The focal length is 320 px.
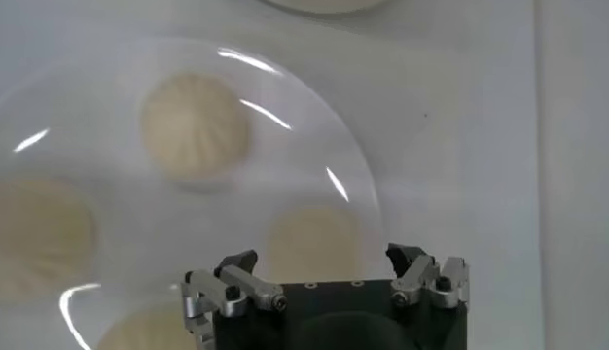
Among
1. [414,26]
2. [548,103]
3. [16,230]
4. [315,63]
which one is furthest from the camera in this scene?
[548,103]

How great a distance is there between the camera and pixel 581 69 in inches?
16.63

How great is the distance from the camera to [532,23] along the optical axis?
1.365ft

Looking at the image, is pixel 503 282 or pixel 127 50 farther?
pixel 503 282

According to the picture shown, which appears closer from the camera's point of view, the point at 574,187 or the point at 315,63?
the point at 315,63

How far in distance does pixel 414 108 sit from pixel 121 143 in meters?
0.283

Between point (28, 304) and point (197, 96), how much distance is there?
189 millimetres

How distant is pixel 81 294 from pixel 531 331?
17.31 inches

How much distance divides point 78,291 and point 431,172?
1.080ft

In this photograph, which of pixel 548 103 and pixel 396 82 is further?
pixel 548 103

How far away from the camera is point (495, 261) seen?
0.346m

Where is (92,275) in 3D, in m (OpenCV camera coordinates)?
(-0.156, 0.074, 0.233)

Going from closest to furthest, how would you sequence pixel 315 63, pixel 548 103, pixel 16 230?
pixel 16 230, pixel 315 63, pixel 548 103

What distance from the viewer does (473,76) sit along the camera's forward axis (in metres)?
0.376

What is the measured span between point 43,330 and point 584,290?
0.531 m

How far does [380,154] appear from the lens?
0.324 meters

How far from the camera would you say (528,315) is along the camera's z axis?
0.350 m

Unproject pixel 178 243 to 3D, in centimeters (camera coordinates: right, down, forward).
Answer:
(-10.0, 5.5, 25.4)

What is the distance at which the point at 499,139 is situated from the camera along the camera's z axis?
371mm

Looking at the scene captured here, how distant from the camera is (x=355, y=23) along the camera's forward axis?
33.8cm

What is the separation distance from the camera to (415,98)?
0.348 m

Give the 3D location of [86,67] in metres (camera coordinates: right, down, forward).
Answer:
(-0.161, -0.079, 0.236)

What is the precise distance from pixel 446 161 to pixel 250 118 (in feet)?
0.703
